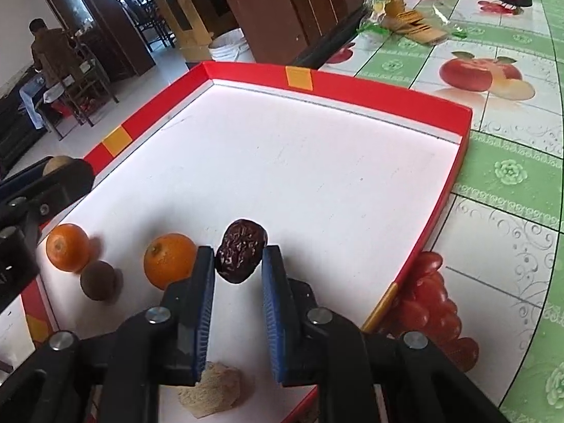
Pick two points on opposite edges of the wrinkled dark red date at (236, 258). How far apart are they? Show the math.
Real size ≈ 2.7 cm
Opposite edges: (227, 281), (253, 221)
Apparent size = √((253 - 227)² + (281 - 221)²) = 65 px
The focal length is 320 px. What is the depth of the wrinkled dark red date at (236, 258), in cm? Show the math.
Depth = focal length × real size / apparent size = 320 × 2.7 / 65 = 13.3 cm
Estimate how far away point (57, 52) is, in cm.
246.6
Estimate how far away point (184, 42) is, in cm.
216.9
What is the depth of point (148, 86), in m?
2.984
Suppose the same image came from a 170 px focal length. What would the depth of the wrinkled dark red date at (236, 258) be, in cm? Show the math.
Depth = focal length × real size / apparent size = 170 × 2.7 / 65 = 7.1 cm
